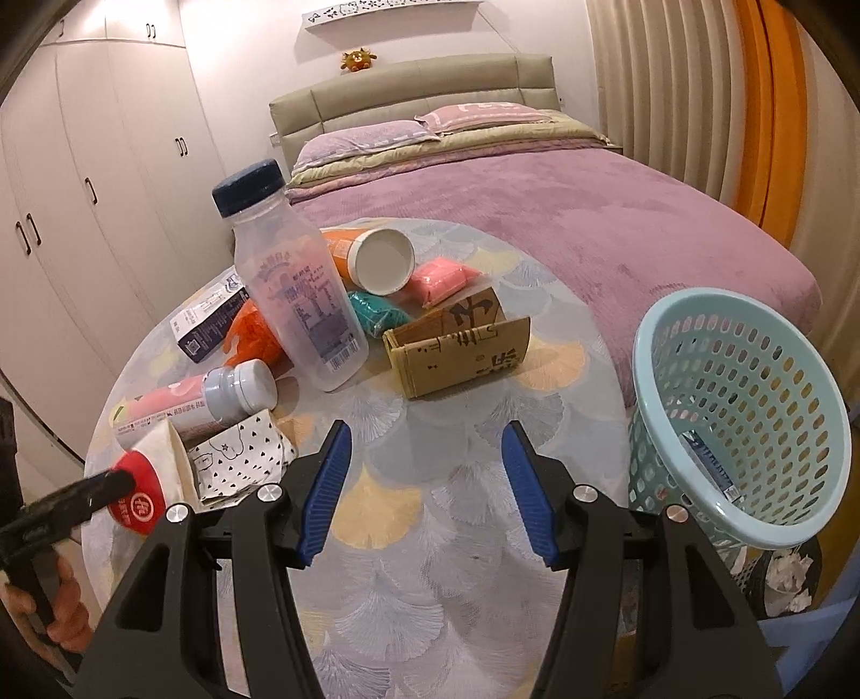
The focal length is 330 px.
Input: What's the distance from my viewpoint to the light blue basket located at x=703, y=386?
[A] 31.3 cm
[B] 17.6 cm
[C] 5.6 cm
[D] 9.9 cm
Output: A
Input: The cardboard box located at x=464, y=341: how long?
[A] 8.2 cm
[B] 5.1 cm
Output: A
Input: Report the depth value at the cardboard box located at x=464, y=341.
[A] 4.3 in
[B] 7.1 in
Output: B
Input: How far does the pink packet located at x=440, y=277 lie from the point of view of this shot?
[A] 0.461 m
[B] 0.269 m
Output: B
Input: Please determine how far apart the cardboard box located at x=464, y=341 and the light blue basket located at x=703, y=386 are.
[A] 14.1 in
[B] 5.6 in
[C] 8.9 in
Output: A
